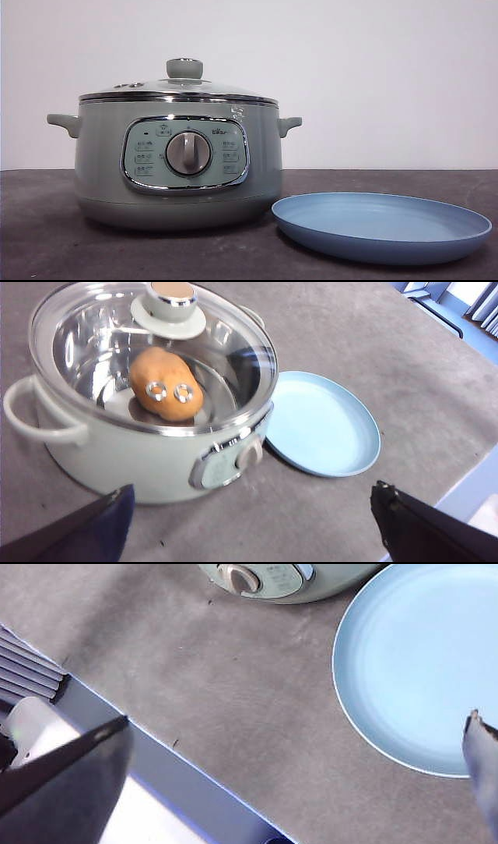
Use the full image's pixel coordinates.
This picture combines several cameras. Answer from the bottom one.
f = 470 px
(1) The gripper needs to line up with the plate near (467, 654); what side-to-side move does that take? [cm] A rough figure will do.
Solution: 14cm to the right.
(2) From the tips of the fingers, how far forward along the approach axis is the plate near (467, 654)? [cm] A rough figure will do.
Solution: Still 24cm.
